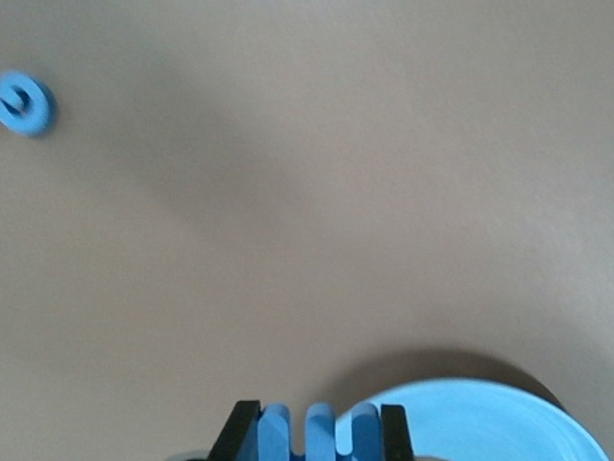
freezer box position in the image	No freezer box in view
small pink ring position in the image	Not in frame
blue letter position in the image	(x=317, y=451)
